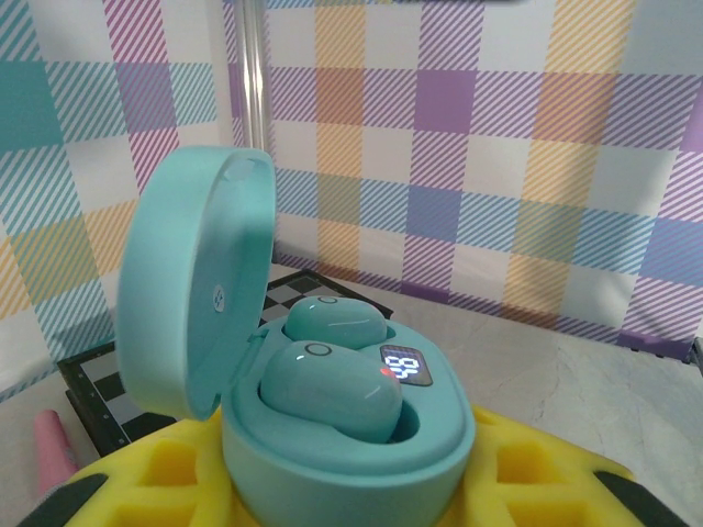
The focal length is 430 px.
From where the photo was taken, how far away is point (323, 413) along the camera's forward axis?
5.3 cm

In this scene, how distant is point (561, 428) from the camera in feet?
1.467

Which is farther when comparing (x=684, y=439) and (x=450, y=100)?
(x=450, y=100)

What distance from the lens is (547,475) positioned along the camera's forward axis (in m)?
0.062

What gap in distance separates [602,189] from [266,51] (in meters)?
0.579

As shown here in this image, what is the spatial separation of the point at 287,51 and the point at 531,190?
0.460 metres

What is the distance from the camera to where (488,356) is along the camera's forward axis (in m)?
0.562

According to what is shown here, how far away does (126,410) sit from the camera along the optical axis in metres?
0.407

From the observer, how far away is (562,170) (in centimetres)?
61.0

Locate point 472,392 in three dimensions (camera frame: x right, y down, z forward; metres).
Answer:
(0.147, 0.147, 0.497)

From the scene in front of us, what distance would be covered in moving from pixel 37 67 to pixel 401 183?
0.508 metres

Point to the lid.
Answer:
(197, 320)

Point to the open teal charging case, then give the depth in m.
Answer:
(350, 444), 0.050 m

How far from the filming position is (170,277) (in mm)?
49

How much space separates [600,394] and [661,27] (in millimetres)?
440

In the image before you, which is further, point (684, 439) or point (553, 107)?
point (553, 107)

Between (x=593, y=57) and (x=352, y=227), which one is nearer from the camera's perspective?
(x=593, y=57)

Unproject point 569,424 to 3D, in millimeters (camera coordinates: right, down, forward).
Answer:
(238, 169, 454)

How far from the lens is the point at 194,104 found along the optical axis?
67.4cm
